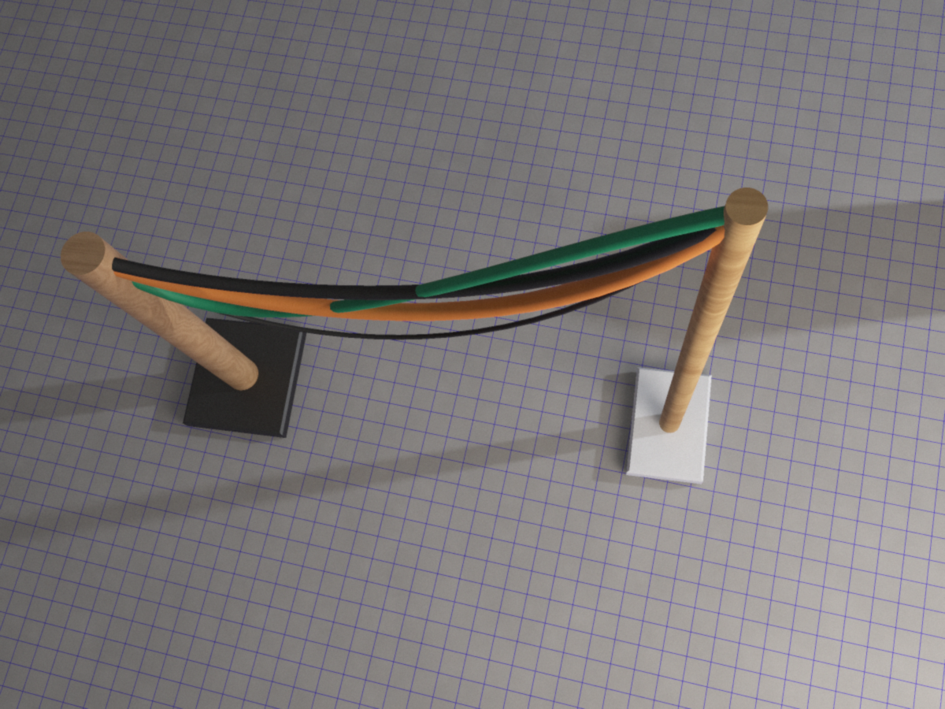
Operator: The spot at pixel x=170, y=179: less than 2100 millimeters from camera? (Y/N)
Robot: Y
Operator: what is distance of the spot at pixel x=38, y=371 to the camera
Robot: 876 millimeters
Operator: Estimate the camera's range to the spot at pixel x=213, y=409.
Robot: 830 millimeters
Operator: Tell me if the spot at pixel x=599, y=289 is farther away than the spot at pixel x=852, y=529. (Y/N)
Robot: N
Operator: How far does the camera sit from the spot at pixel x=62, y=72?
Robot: 963 millimeters
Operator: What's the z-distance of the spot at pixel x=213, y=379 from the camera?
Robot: 838 millimeters
